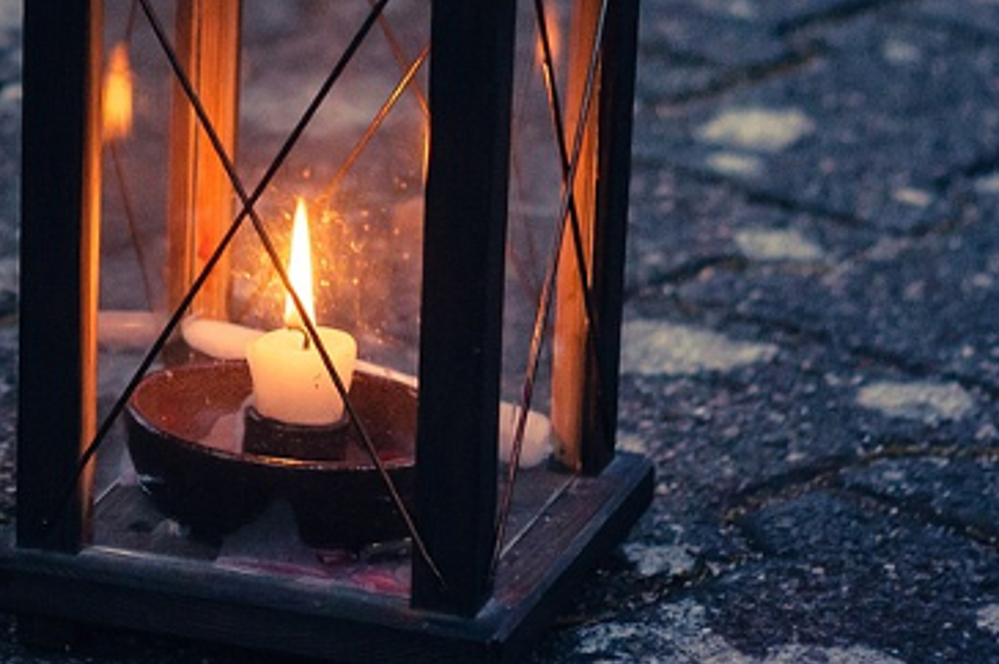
Input: Distance of the rusty metal candle dish from the lens, in m? Roughly is fine. Use a full sentence.
Output: Measured from the camera, the rusty metal candle dish is 1.5 meters away.
Input: Check: the lantern nearer than 3 meters to camera?
Output: Yes
Input: What's the camera depth reading for the lit candle near (297, 355), in m? Roughly is fine. Use a full sentence.
Output: The camera sees the lit candle near (297, 355) at a depth of 1.5 meters.
Input: Can you tell how far the lantern glass panel near (330, 138) is from the camera, in m? Roughly is fine. Use a full sentence.
Output: Measured from the camera, the lantern glass panel near (330, 138) is 1.5 meters away.
Input: Estimate, in the real 3D scene, the distance from pixel (64, 42) to the lantern glass panel near (330, 138). Use m. Roughly is fine. Use a full sentence.
Output: The segment joining pixel (64, 42) and the lantern glass panel near (330, 138) has a length of 0.1 meters.
Input: How much distance separates the camera from pixel (168, 522), in m? Roughly is fine. Use a full sentence.
Output: The distance between the lens and pixel (168, 522) is 1.5 meters.
